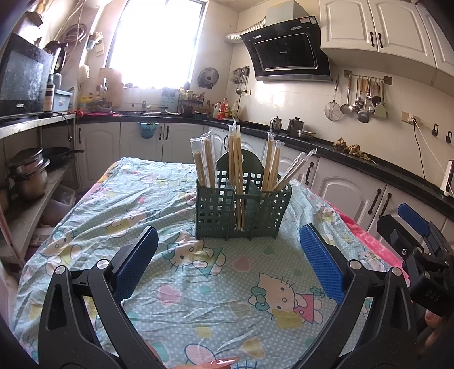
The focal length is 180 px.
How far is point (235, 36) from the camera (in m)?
1.75
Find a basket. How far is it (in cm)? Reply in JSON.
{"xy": [265, 208], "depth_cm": 32.1}
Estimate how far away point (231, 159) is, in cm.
34.1
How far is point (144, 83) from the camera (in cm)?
168.3
